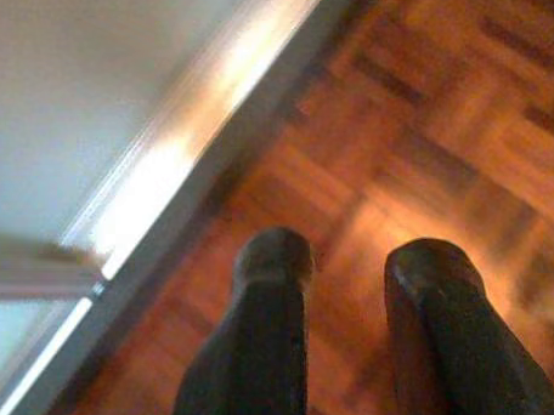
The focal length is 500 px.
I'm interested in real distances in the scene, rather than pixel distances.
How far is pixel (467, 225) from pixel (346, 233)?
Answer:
~15.4 centimetres
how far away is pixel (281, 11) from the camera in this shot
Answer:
~58.9 centimetres
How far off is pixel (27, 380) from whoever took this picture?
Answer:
~56.0 centimetres
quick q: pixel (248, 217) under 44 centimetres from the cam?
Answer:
no
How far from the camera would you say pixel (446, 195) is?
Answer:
~62.8 centimetres
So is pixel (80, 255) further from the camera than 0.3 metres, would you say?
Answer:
yes
